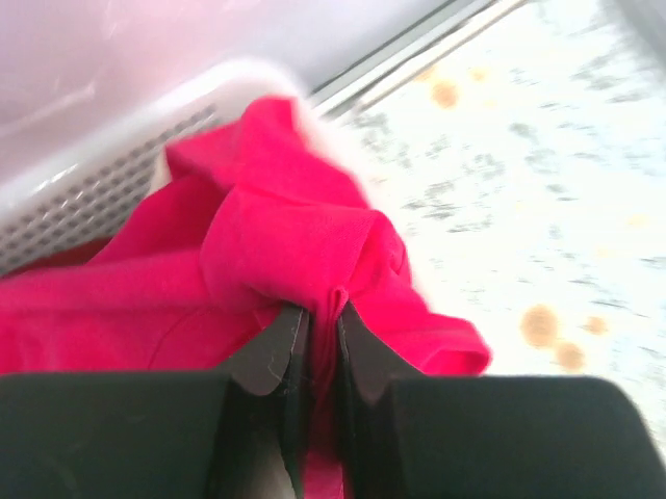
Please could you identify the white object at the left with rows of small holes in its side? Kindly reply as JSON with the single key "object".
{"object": "basket"}
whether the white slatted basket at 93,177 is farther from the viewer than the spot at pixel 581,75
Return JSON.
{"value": false}
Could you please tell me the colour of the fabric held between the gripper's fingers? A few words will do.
Bright pinkish red
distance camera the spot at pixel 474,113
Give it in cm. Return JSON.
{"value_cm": 36.4}
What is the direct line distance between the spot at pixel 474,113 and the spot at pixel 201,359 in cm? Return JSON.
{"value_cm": 32.0}
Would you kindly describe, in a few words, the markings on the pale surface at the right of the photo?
Scattered grey and orange-tan blotches
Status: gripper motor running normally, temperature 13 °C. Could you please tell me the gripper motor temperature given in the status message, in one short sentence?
The gripper motor temperature is 13 °C.
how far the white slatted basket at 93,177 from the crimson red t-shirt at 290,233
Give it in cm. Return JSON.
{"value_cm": 16.4}
